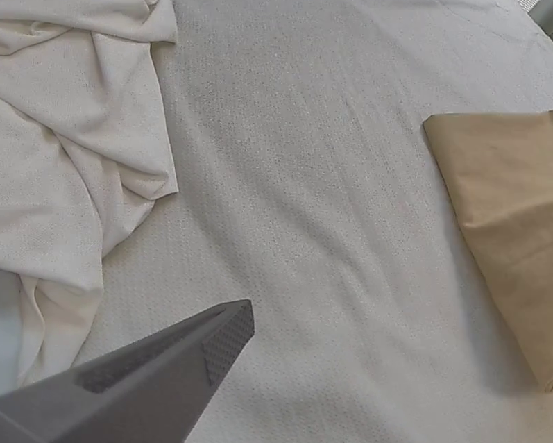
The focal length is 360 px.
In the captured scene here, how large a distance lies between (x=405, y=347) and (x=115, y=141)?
0.185 metres

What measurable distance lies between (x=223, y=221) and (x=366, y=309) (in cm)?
9.2

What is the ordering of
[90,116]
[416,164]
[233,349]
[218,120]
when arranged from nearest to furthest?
[233,349] < [90,116] < [218,120] < [416,164]

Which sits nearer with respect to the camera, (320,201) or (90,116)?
(90,116)

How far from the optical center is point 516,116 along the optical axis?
0.899 feet

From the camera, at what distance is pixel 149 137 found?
0.625ft

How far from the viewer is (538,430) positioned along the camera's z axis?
18.9 cm

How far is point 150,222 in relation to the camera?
19.1 cm

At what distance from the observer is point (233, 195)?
21.3 centimetres

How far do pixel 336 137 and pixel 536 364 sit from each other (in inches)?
8.49

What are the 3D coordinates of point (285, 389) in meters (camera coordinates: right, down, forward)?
(0.001, 0.079, 0.173)

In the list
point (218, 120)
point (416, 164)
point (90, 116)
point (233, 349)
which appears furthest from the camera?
point (416, 164)

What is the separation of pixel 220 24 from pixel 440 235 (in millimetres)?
241

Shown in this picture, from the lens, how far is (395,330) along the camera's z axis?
0.204 m

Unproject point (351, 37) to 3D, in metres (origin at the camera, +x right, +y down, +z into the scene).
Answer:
(0.069, -0.187, 0.335)

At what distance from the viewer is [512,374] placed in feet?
0.681

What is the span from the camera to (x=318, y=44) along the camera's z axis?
0.309 m

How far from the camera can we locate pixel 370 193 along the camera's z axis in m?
0.249

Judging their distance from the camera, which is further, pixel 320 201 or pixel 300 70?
pixel 300 70

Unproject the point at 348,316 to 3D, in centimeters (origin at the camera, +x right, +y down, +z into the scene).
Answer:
(3.7, 5.3, 20.1)

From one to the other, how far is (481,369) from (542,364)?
0.042 meters

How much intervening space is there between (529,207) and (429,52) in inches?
10.89
